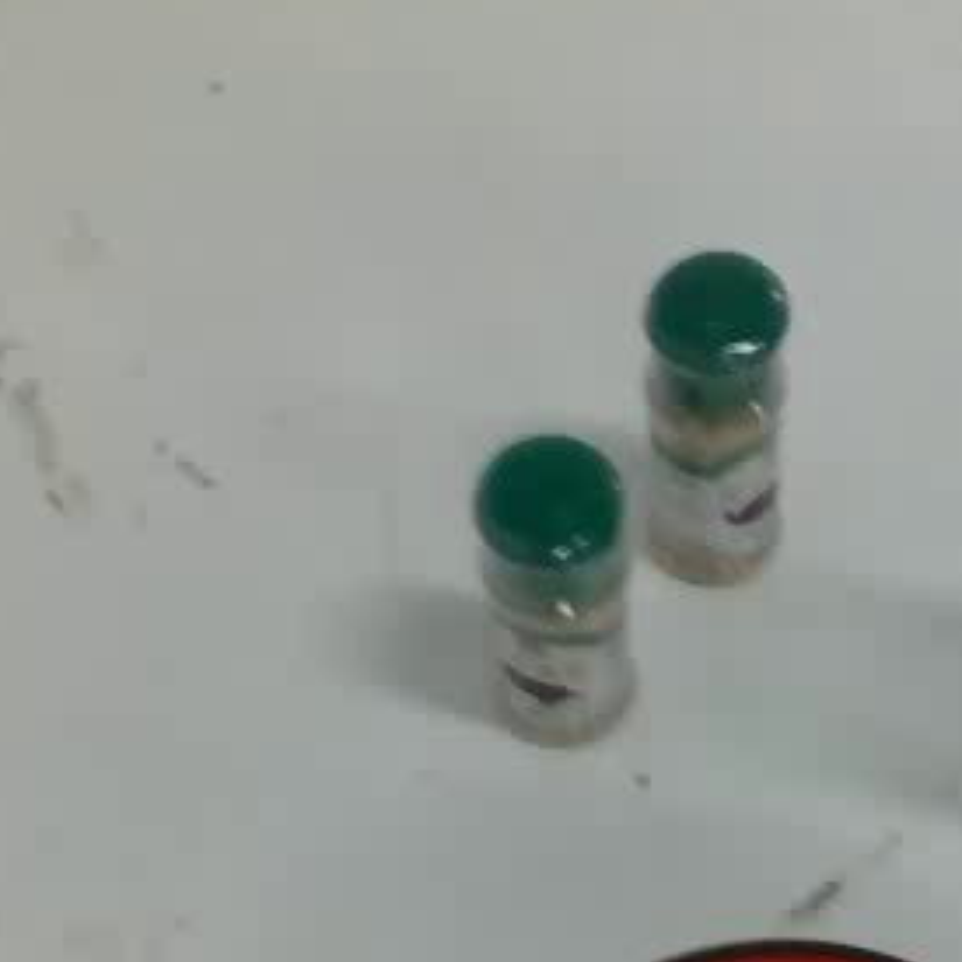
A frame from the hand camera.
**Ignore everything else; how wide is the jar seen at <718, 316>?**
About 1.3 inches across.

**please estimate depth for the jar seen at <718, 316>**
20.8 inches or so.

